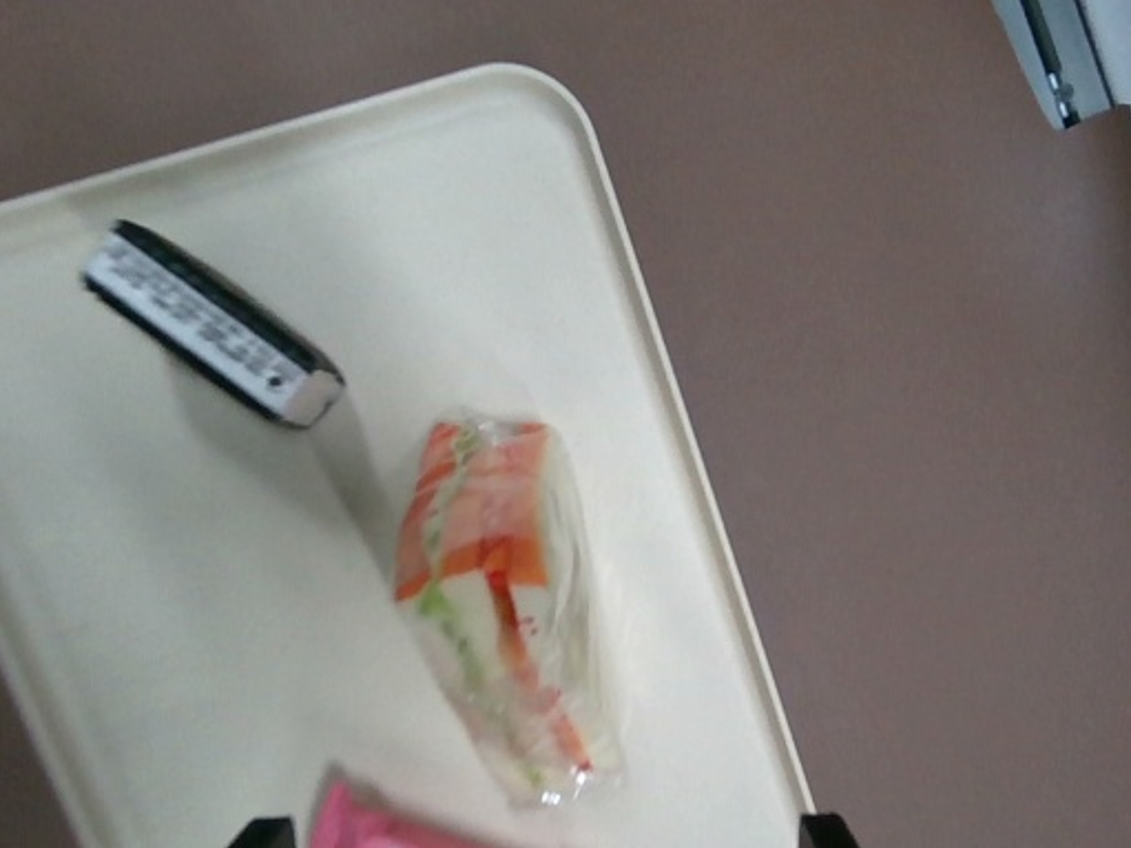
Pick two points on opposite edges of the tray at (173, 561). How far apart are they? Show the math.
True size: about 27.3 cm
Edge pixels: (23, 714), (709, 490)
Apparent size = sqrt((709 - 23)^2 + (714 - 490)^2) = 722 px
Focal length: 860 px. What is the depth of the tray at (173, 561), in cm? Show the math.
Distance from the camera = focal length * true size / apparent size = 860 * 27.3 / 722 = 32.5 cm
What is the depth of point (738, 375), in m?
0.350
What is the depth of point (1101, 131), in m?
0.369
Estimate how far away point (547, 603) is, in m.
0.238
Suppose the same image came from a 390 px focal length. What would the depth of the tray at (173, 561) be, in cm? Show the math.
Distance from the camera = focal length * true size / apparent size = 390 * 27.3 / 722 = 14.7 cm
